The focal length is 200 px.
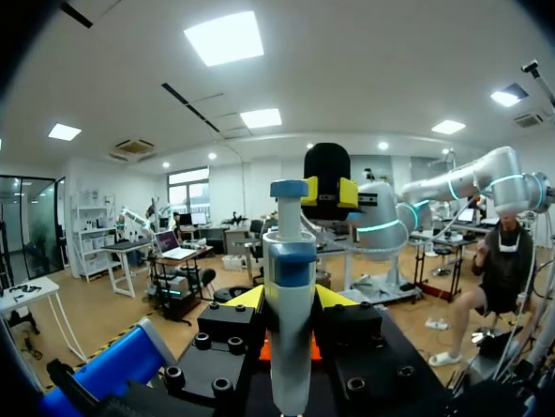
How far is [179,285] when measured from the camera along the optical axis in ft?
7.28

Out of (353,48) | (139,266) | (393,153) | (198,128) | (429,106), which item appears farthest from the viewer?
(393,153)

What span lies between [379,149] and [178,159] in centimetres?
521.3

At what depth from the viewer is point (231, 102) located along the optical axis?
2.44 metres

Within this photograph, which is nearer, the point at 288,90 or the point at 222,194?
the point at 288,90

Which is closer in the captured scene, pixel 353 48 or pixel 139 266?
pixel 353 48

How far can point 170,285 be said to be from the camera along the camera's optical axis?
213.4 centimetres

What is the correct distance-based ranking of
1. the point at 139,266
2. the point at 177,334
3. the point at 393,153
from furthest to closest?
1. the point at 393,153
2. the point at 139,266
3. the point at 177,334

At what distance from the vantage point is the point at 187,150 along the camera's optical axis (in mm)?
3880

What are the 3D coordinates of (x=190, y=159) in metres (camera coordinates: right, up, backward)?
(-2.208, 1.249, -4.619)

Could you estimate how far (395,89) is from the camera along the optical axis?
1.98 m

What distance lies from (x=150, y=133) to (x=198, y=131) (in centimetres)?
91.4

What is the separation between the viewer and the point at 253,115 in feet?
9.39

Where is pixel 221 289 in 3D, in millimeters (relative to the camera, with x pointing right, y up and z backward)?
(-580, -827, -1872)

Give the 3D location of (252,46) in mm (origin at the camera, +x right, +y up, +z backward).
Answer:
(-241, 1425, -1316)

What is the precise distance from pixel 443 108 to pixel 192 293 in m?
4.78

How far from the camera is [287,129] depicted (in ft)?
11.91

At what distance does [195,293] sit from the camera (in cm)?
242.0

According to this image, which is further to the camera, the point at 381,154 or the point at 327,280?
the point at 381,154

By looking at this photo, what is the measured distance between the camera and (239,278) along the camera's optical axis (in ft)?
10.50

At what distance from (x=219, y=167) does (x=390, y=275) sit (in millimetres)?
5007

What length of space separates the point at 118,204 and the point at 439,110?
6.99 meters

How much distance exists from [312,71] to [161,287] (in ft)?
10.45
